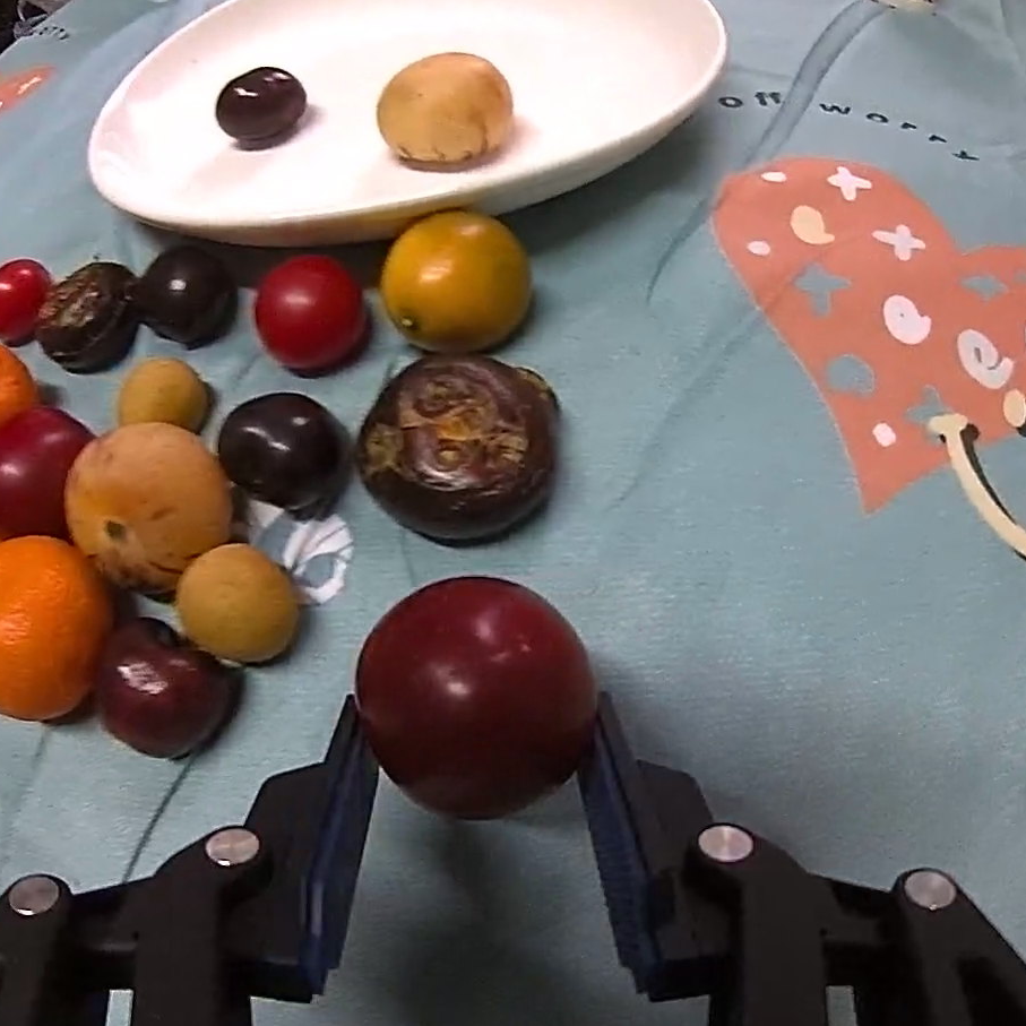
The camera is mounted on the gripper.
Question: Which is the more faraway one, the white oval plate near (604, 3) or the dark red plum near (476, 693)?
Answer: The white oval plate.

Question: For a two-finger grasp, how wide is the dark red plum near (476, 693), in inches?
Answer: 1.4 inches.

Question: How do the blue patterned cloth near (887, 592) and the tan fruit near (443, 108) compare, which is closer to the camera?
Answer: The blue patterned cloth.

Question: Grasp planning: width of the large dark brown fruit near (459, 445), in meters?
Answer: 0.045 meters.

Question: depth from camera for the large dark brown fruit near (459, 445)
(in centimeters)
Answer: 14.8 centimeters.

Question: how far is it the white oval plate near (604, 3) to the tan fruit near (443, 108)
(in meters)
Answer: 0.137 meters.

